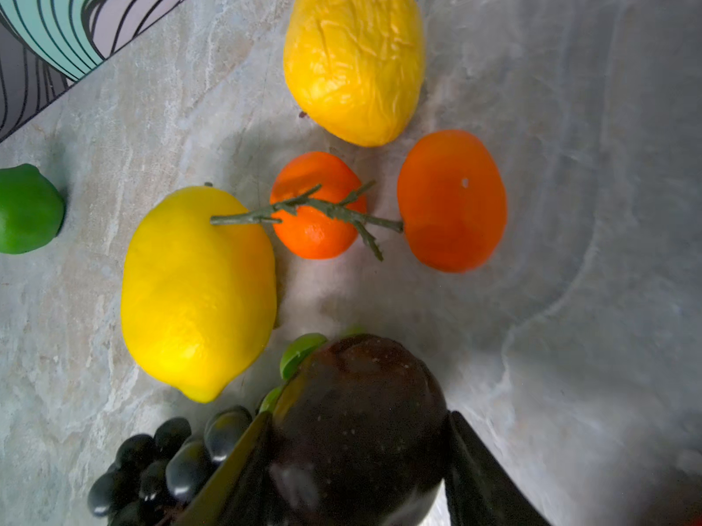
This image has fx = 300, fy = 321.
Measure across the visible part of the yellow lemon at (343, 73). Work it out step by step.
Physical span ≈ 4.9 cm
Opposite edges: (284, 73), (424, 73)
Span in the image = 424 - 284 = 140 px
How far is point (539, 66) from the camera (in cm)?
11.3
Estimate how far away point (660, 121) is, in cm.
9.9
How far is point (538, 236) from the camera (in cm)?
11.3
